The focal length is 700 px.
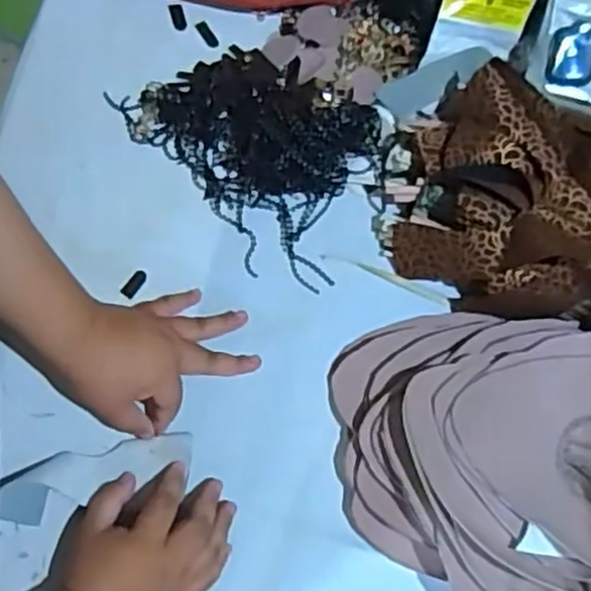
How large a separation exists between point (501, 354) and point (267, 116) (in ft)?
0.933

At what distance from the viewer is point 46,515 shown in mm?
560

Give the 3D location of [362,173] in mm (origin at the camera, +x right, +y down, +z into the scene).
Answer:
(55, -112, 671)

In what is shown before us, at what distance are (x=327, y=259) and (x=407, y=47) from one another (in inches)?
8.39

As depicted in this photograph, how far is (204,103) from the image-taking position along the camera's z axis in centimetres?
64.1

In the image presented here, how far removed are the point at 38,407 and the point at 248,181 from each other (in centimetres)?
27.9

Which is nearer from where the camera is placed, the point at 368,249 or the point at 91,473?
the point at 91,473

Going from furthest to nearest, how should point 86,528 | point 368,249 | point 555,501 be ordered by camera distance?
point 368,249
point 555,501
point 86,528

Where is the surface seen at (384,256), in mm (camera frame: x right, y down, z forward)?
(74, -36, 669)

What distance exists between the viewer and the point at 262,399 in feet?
2.064

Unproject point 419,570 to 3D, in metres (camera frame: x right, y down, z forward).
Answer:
(0.093, 0.223, 0.611)

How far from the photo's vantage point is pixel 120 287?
24.32 inches

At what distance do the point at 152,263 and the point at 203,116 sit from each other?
0.145 metres

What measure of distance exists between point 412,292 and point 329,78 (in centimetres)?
21.0

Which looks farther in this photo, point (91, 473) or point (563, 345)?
point (563, 345)

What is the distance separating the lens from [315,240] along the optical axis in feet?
2.160

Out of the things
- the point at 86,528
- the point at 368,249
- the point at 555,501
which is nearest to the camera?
the point at 86,528

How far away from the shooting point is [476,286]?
0.654 meters

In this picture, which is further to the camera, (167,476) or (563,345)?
(563,345)

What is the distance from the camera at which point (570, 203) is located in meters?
0.632

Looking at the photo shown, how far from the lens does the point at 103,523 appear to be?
535 millimetres

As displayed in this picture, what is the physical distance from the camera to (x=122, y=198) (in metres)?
0.626

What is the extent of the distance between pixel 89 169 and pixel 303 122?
0.199 m
